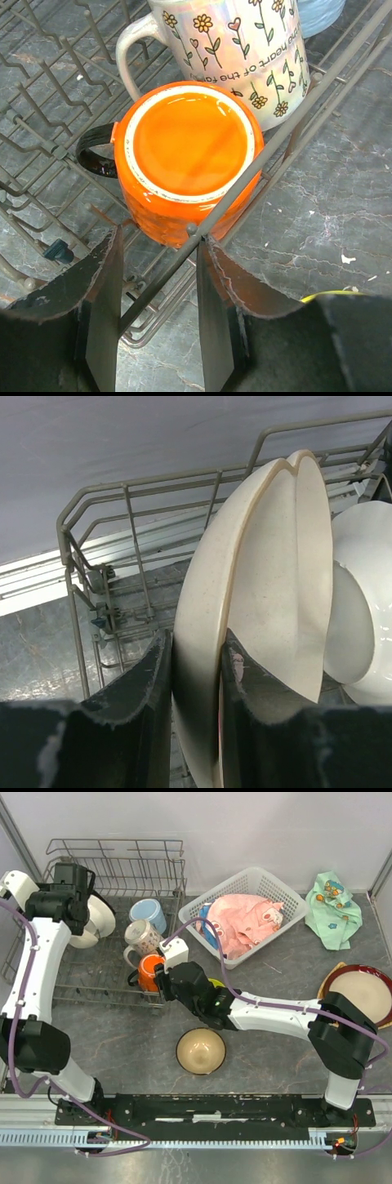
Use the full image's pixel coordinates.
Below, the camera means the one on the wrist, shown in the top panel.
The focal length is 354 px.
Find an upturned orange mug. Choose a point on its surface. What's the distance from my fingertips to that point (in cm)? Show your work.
Where the fingertips would meet: at (159, 237), depth ≈ 15.0 cm
Upturned orange mug: at (191, 154), depth ≈ 19.4 cm
Ahead = object depth - fingertip depth = 19.4 - 15.0 = 4.4 cm
Right of the fingertips ≈ 1.7 cm
Down from the fingertips ≈ -4.0 cm
Straight-line distance = √(ahead² + right² + down²) = √(4.4² + 1.7² + (-4.0)²) = 6.2 cm
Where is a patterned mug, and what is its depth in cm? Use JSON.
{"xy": [227, 42], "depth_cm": 21.4}
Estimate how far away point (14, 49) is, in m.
0.41
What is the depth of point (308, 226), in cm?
29.4
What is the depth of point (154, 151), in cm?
19.4
